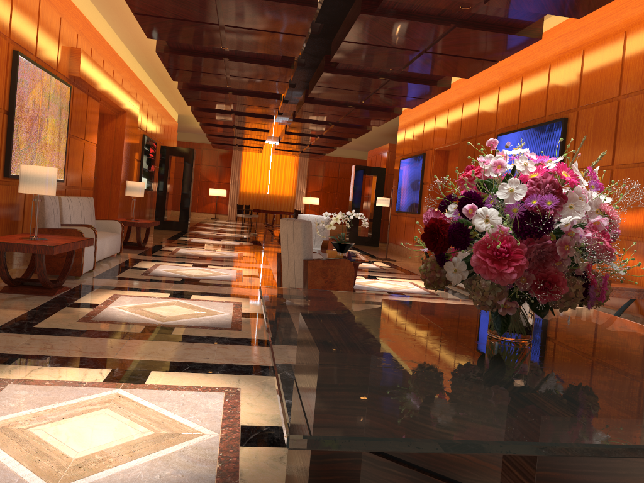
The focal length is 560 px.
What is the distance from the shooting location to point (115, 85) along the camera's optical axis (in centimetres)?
1059

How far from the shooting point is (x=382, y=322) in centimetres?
189

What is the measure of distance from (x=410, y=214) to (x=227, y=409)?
11.5m

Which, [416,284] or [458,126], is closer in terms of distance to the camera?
[416,284]

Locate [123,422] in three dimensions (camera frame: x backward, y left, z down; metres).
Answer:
(-2.69, 0.96, 0.98)

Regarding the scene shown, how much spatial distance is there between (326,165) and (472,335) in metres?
27.3

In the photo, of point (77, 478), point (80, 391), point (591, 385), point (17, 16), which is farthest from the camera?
point (17, 16)

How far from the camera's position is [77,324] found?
4.49 m

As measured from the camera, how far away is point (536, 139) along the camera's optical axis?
26.6ft

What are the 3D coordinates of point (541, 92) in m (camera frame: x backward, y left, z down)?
(-8.17, -3.21, -1.85)

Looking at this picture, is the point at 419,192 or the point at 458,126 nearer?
the point at 458,126

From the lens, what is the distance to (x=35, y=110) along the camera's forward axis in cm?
702

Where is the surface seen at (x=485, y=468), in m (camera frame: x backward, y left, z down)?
(-1.29, -0.38, 0.58)

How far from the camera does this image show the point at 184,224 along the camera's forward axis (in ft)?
54.8

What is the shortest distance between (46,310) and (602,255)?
4.66 m

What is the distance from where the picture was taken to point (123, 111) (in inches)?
458

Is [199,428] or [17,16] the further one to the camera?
[17,16]

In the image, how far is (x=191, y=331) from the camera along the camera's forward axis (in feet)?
15.1

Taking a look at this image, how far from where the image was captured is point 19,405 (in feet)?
9.12

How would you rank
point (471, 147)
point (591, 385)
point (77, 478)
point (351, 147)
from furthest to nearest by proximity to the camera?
point (351, 147)
point (471, 147)
point (77, 478)
point (591, 385)

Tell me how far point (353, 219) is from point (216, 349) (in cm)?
1349

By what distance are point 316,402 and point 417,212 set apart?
12.4 metres

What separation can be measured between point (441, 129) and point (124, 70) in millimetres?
6992
